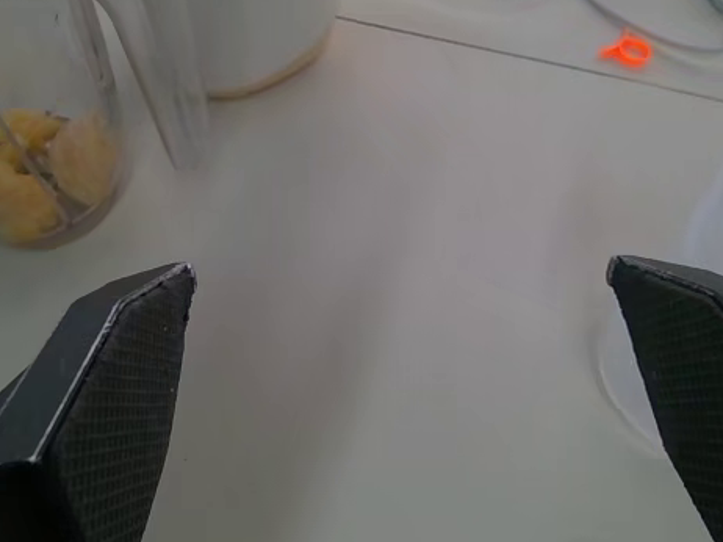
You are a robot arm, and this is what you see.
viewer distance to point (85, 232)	340 millimetres.
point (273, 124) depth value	381 millimetres.
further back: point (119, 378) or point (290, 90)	Point (290, 90).
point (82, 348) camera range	69 millimetres.
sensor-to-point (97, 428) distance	66 millimetres.
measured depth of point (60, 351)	68 millimetres.
